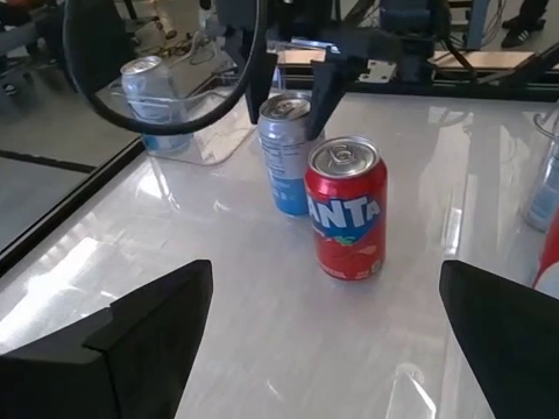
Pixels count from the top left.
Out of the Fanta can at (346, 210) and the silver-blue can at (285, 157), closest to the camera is the Fanta can.
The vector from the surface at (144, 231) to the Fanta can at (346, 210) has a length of 26.9 centimeters.
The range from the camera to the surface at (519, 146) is 44.4 centimeters.
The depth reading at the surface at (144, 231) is 44.9 centimeters.
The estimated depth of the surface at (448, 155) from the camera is 45.4 centimeters.
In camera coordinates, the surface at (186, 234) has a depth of 43.2 centimeters.
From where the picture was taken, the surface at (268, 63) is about 37.0 centimeters away.
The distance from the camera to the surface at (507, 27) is 272.8 centimeters.
